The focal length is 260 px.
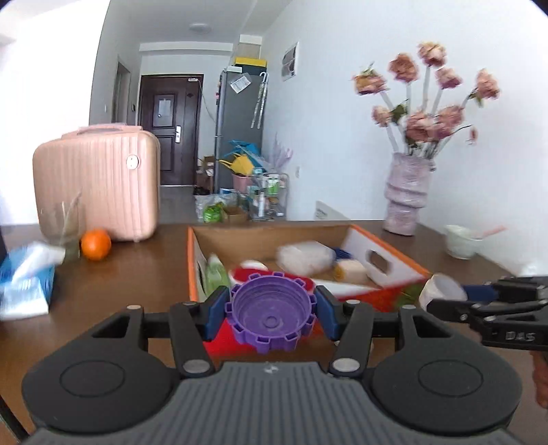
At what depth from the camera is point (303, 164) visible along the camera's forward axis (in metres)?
1.944

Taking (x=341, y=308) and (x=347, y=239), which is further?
(x=347, y=239)

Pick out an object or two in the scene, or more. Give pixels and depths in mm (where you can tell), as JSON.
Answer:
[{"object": "pink suitcase", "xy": [98, 181], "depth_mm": 422}, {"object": "purple notched plastic lid", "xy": [271, 313], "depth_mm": 142}, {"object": "tape roll", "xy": [442, 289], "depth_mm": 200}, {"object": "brown table", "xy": [144, 274], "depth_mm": 391}, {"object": "white bowl", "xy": [461, 241], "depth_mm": 537}, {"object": "blue tissue pack", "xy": [26, 279]}]

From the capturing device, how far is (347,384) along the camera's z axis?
51 mm

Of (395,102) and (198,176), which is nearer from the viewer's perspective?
(395,102)

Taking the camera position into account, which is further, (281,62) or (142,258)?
(281,62)

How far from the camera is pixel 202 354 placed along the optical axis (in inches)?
2.55

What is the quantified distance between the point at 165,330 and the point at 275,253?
39.7 centimetres

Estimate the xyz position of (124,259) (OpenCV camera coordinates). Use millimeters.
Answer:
(-282, 58, 429)

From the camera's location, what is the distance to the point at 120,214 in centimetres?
46.3

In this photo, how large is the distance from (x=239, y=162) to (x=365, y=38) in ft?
6.219

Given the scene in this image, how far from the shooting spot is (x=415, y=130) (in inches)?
18.90

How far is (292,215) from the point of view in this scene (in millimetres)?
2156

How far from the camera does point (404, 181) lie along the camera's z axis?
654 millimetres

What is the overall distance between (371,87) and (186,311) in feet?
1.780

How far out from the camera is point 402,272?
0.374 metres

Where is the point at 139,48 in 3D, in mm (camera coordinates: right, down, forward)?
(-2318, -3134, 3168)

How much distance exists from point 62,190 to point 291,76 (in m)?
2.175
